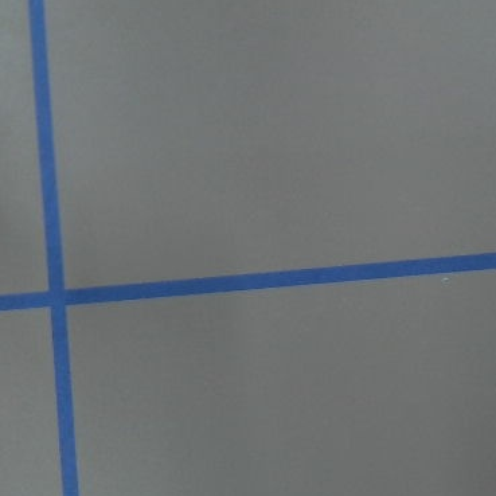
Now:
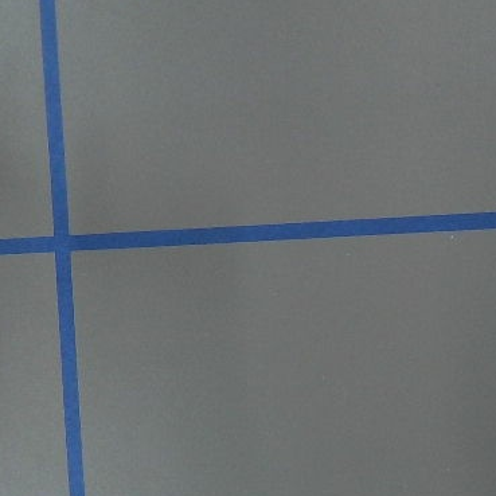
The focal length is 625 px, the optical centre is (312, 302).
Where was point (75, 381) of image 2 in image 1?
[72, 437]
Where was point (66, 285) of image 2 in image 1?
[62, 341]
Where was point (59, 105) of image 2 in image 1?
[54, 164]
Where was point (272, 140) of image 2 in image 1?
[264, 192]
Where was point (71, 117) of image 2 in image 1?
[66, 175]
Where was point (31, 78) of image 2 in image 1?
[25, 138]
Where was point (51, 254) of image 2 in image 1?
[46, 309]
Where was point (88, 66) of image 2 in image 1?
[81, 125]
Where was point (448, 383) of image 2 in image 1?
[447, 423]
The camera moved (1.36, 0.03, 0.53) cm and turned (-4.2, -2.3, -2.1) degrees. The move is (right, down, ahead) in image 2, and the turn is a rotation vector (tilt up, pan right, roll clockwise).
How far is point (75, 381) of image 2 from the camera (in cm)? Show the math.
Same point in image 1: (72, 437)
Lens distortion: small
With the camera's turn undone = (72, 437) rotated by (4.2, 2.3, 2.1) degrees = (99, 380)
Parallax in x = 99 - 75 = 24 px
Pixels from centre = 99 - 312 = -213 px
Depth = (focal length * move right - pixels from centre * move ahead) / parallax = (625 * 1.36 - (-213) * 0.53) / 24 = (850 - (-112.89)) / 24 = 962.89 / 24 = 40.1 cm
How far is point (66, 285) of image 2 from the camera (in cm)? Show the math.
Same point in image 1: (62, 341)
Lens distortion: small
With the camera's turn undone = (62, 341) rotated by (4.2, 2.3, 2.1) degrees = (91, 286)
Parallax in x = 91 - 66 = 25 px
Pixels from centre = 91 - 312 = -221 px
Depth = (focal length * move right - pixels from centre * move ahead) / parallax = (625 * 1.36 - (-221) * 0.53) / 25 = (850 - (-117.13)) / 25 = 967.13 / 25 = 38.7 cm
